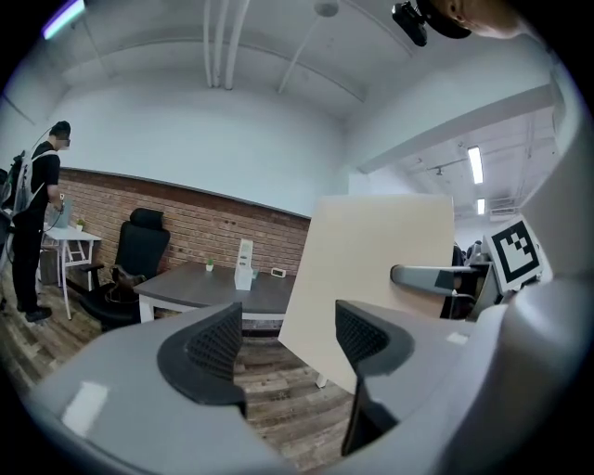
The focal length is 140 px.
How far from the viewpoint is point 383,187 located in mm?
2080

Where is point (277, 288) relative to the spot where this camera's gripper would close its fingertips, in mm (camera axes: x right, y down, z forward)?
(-143, 331, 883)

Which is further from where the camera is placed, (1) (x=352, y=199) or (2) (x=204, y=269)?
(2) (x=204, y=269)

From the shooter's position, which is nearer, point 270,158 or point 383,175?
point 270,158

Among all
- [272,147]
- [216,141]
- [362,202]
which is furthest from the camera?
[272,147]

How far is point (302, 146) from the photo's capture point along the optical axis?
4.992 feet

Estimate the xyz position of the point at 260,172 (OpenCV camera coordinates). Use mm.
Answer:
(-360, -643, 1309)

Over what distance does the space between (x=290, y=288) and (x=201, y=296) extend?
61.3 centimetres

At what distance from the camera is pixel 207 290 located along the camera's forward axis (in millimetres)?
648

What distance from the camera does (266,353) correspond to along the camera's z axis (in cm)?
112.9

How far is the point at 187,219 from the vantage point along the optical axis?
1.14m

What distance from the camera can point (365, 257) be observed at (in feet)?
0.65

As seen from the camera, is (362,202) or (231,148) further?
(231,148)

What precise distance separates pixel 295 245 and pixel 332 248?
52.93 inches

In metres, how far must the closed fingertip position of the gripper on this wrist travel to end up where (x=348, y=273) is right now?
0.12

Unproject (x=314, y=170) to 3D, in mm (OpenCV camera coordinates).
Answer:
(212, -786, 1568)

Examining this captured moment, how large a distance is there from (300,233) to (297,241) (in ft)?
0.34

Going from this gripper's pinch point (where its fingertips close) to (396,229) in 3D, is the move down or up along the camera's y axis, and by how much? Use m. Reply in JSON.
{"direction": "up", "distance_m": 0.063}

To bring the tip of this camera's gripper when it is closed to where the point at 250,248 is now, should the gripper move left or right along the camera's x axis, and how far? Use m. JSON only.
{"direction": "left", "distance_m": 0.354}

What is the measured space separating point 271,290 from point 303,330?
2.323ft

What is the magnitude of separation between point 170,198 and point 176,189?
0.362ft

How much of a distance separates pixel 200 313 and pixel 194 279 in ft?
3.04

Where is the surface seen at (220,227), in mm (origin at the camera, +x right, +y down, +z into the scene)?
(-735, -82, 1262)

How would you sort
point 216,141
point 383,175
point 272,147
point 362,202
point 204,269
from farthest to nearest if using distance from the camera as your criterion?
point 383,175, point 272,147, point 216,141, point 204,269, point 362,202

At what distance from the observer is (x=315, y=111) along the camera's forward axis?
1660 millimetres

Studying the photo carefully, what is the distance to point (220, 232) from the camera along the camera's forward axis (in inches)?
49.62

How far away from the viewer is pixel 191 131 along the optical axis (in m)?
1.02
